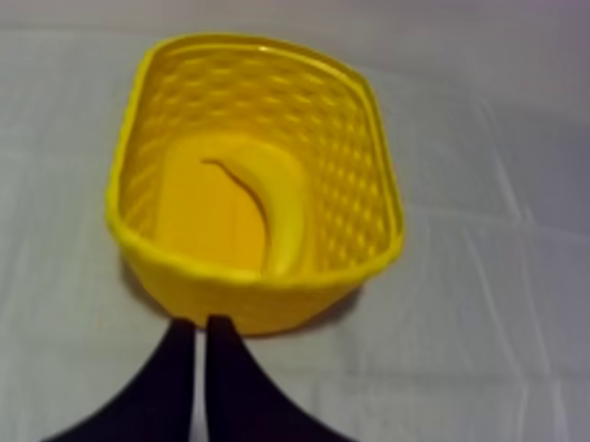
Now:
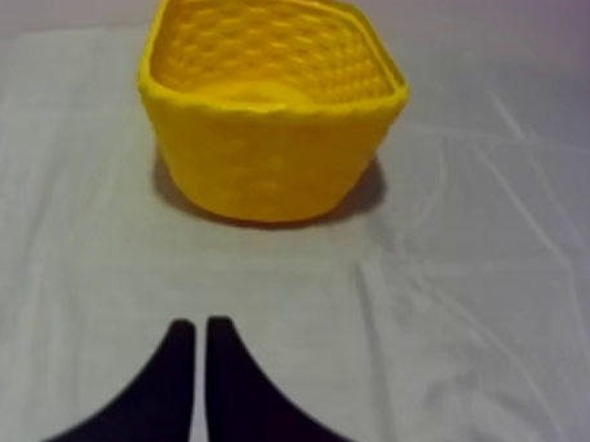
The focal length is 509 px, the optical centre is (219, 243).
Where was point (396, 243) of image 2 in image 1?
[359, 361]
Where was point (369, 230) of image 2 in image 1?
[335, 343]
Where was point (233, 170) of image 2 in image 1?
[202, 303]
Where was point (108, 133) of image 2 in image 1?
[78, 190]
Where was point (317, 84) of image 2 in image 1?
[309, 149]
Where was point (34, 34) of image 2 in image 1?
[9, 28]
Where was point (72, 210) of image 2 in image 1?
[36, 295]
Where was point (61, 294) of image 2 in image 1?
[25, 397]
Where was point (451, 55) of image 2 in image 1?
[460, 97]
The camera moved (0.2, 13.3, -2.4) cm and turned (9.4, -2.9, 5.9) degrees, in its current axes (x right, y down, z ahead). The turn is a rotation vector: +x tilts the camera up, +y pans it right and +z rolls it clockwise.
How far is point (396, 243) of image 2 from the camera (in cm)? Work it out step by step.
In image 1: (359, 361)
Lens distortion: too large to triangulate
Estimated depth ≈ 35.8 cm
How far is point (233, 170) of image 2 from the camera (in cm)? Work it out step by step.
In image 1: (202, 303)
Lens distortion: small
Without the rotation = (202, 303) rotated by (-9.4, 2.9, -5.9) degrees = (239, 390)
Shift in y = 390 − 170 = 220 px
Pixels from centre = 390 − 243 = 147 px
Depth = (focal length × move down − pixels from centre × move ahead) ÷ shift = (509 × 13.3 − 147 × (-2.4)) ÷ 220 = (6769.7 − (-352.8)) ÷ 220 = 7122.5 ÷ 220 = 32.4 cm
